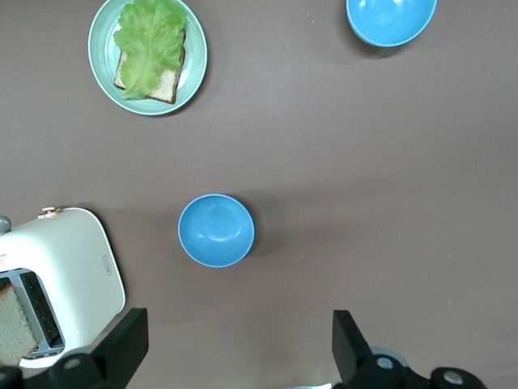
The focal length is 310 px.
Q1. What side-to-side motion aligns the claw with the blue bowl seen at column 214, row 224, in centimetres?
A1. left by 7.9

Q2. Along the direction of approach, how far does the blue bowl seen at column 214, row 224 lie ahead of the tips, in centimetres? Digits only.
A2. 43.1

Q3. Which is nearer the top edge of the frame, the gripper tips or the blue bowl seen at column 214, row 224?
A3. the blue bowl seen at column 214, row 224

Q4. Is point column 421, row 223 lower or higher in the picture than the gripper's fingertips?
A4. higher

